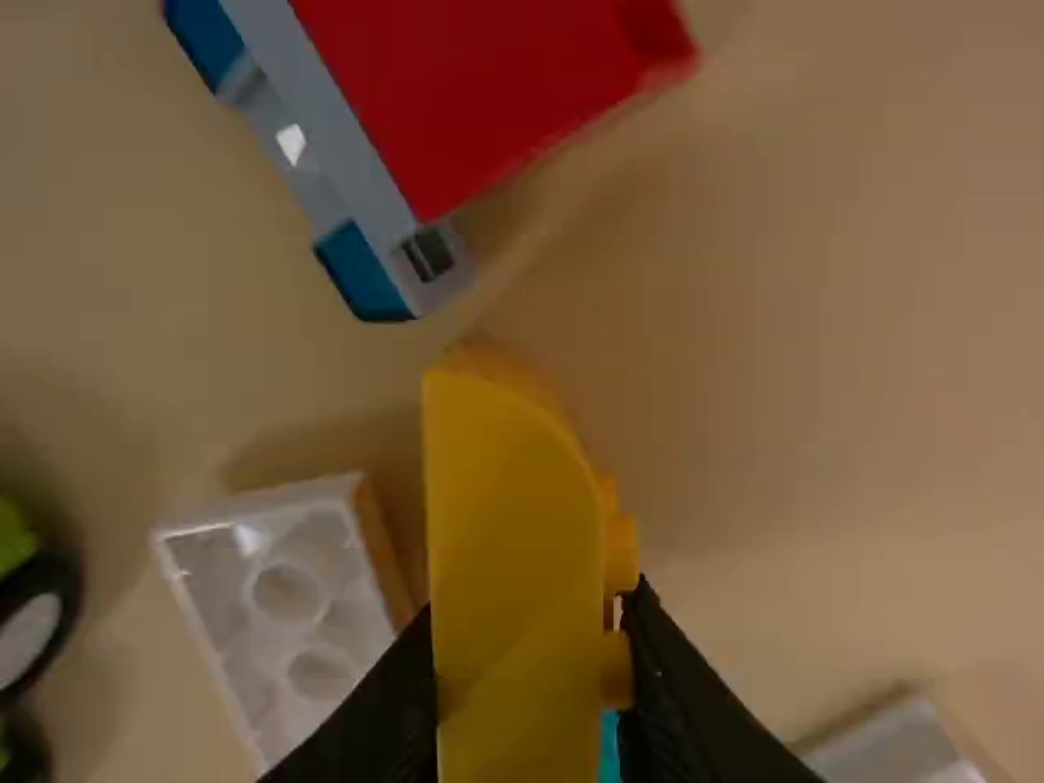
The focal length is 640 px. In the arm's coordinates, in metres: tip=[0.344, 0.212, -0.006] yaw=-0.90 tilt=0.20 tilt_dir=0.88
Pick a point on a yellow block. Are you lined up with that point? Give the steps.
Yellow block: at (513, 555)
Where the gripper would land: (539, 628)
Gap right in the picture ≈ -0.002 m
Gap up in the picture ≈ 0.025 m
Picture right, in the arm's axes = (cos(yaw), sin(yaw)) = (cos(-0.90), sin(-0.90)) = (0.622, -0.783)
Picture up, in the arm's axes = (-sin(yaw), cos(yaw)) = (0.783, 0.622)
Move = gap right * picture right + gap up * picture up = -0.002 * (0.622, -0.783) + 0.025 * (0.783, 0.622) = (0.018, 0.017) m
Target = tip + move = (0.344, 0.212) + (0.018, 0.017) = (0.362, 0.229) m
Length of the move = sqrt(0.018^2 + 0.017^2) = 0.025 m
Lined up (within 0.02 m)? 0.025 >= 0.02, so no
